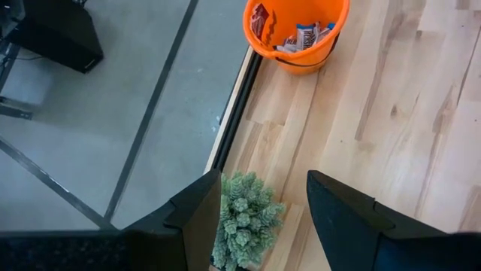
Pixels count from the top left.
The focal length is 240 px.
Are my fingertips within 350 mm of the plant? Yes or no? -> Yes
